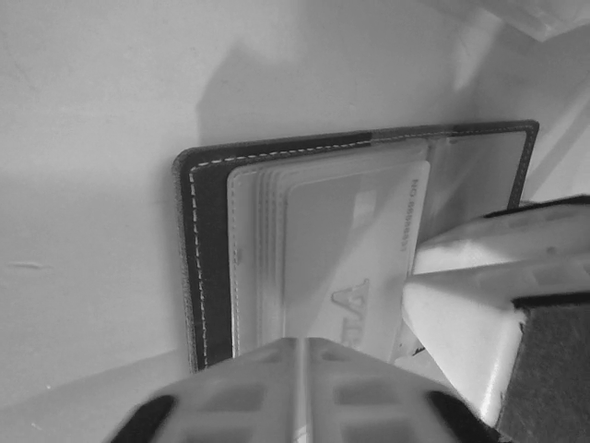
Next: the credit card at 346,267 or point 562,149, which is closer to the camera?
credit card at 346,267
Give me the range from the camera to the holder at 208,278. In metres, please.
0.087
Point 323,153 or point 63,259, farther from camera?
point 323,153
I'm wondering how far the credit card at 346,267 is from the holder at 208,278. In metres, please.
0.040
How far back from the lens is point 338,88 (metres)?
0.098
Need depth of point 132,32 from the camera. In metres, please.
0.066
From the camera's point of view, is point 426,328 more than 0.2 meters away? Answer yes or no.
no
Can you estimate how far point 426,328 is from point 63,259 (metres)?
0.096
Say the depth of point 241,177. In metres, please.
0.081
